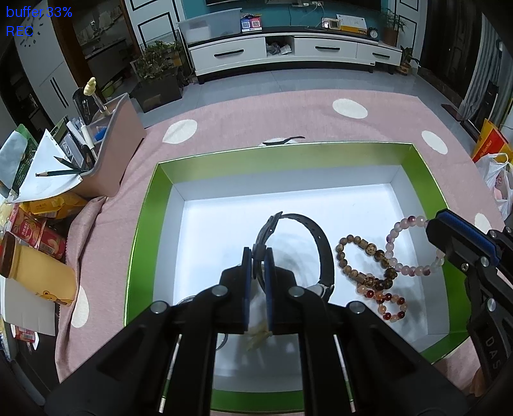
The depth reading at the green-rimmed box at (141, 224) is 14.3 centimeters.
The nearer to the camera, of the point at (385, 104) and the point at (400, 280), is the point at (400, 280).
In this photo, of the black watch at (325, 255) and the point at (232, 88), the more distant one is the point at (232, 88).
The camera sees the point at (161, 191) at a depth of 17.9 centimeters.
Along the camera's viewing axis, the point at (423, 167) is 14.4 centimeters out.
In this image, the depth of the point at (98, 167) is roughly 21.8 centimeters.
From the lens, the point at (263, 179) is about 20.4 centimeters away.
